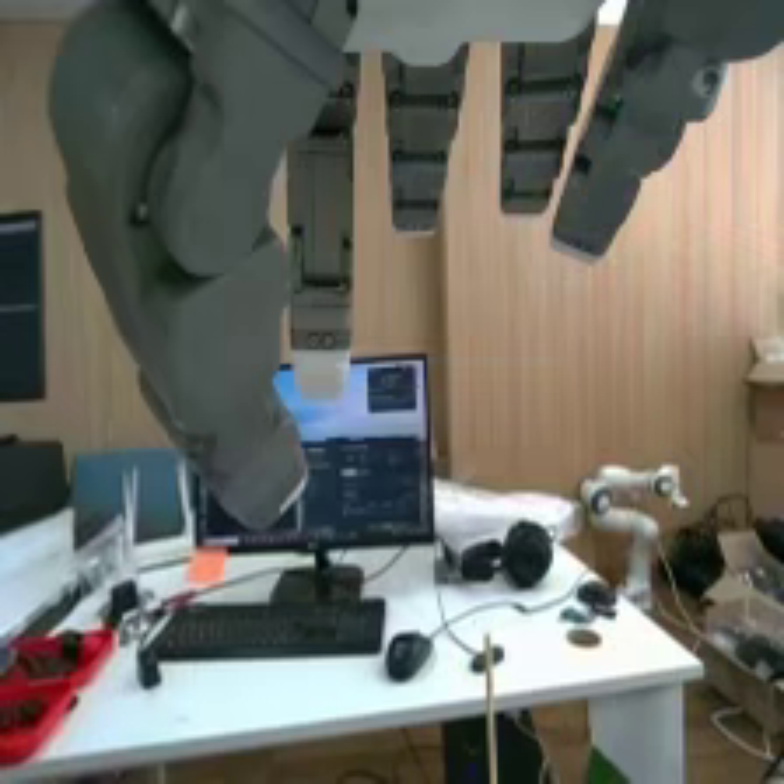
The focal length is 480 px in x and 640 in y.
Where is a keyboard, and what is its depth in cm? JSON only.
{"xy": [197, 631], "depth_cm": 92.7}
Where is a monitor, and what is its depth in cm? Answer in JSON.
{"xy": [369, 453], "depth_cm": 108.5}
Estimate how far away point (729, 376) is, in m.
2.895
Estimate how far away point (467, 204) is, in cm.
259.7
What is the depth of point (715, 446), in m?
2.901
